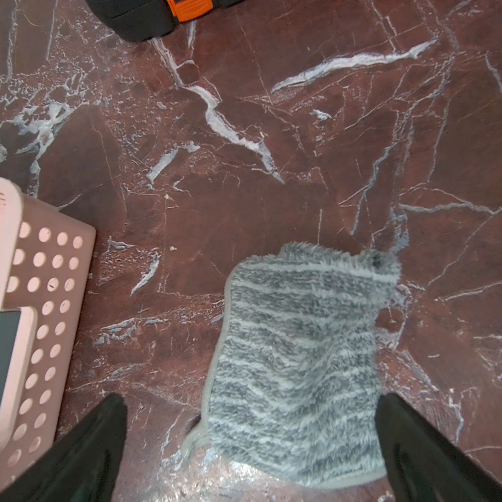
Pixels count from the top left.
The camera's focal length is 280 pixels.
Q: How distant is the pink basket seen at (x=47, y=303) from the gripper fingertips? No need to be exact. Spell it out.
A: one hundred sixty-two millimetres
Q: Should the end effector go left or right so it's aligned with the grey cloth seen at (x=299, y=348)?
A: right
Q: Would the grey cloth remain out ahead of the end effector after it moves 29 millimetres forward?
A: yes
